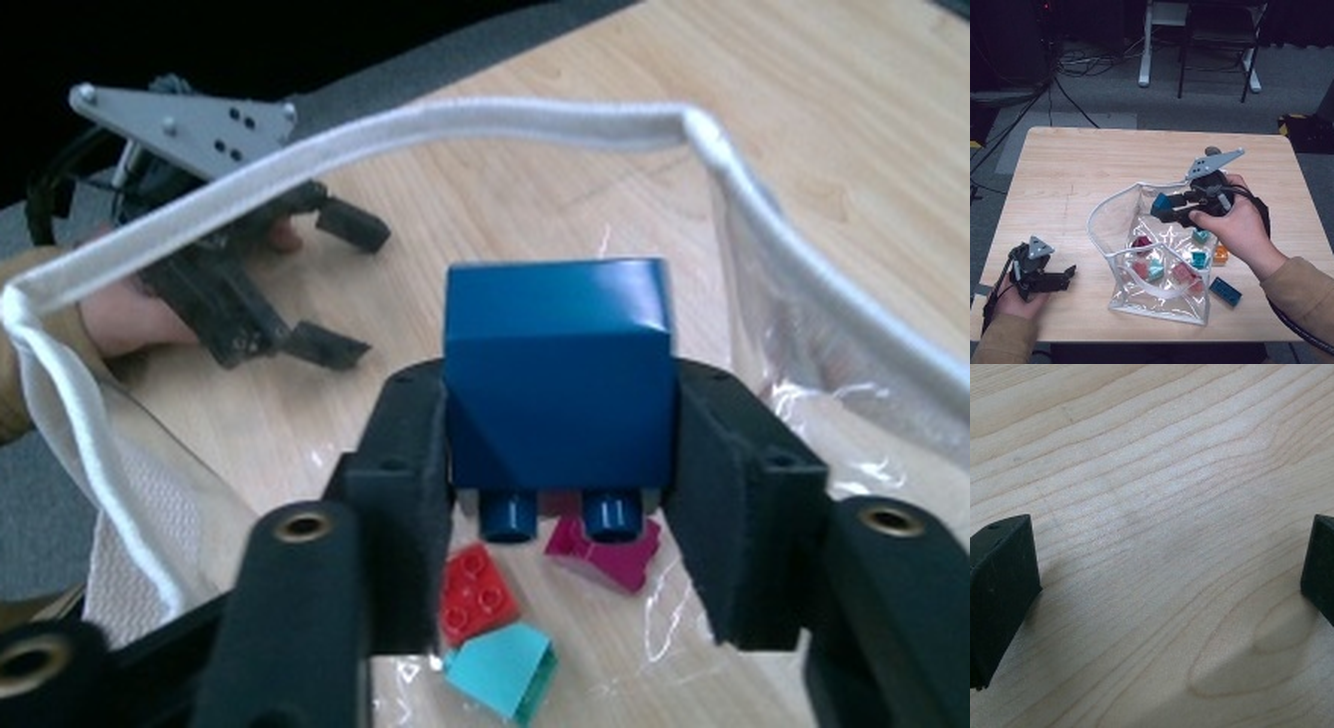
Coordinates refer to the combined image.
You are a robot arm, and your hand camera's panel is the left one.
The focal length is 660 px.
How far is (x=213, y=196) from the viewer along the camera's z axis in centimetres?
18.6

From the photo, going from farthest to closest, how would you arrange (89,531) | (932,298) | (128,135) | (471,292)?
(89,531)
(932,298)
(128,135)
(471,292)

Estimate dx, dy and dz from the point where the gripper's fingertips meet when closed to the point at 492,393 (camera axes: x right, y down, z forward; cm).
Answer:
(-1.0, -0.3, -2.0)

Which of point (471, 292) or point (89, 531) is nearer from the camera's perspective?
point (471, 292)

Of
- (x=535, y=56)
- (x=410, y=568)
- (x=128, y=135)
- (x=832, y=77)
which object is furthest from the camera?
(x=535, y=56)

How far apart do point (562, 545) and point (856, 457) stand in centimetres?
13.9

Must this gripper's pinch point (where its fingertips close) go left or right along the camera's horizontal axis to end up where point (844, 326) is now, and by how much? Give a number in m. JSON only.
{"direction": "right", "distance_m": 0.051}

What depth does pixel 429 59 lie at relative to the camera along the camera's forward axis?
139.2 cm

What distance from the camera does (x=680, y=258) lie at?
36.4 centimetres

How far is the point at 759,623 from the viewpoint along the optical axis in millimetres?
75

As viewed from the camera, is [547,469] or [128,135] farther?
[128,135]

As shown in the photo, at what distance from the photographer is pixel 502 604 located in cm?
26.6

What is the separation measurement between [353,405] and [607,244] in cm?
16.9

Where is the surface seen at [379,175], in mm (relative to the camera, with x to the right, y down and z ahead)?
(-69, -126, 439)

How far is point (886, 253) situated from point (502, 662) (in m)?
0.287

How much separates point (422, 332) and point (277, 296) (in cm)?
9.8

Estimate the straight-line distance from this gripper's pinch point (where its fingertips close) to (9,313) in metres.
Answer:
0.120

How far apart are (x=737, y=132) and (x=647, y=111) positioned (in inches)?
12.33

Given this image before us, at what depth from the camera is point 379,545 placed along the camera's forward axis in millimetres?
74

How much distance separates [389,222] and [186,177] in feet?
0.491

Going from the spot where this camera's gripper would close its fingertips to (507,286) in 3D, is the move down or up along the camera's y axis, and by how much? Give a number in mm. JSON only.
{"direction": "up", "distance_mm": 18}

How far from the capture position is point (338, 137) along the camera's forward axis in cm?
19.9

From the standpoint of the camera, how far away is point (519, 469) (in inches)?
3.70

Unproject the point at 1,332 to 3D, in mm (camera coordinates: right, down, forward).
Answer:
(-245, -16, 336)

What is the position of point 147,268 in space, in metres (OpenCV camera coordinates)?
(-0.157, -0.045, 0.309)

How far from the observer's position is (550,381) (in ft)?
0.300

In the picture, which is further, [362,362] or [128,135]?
[362,362]
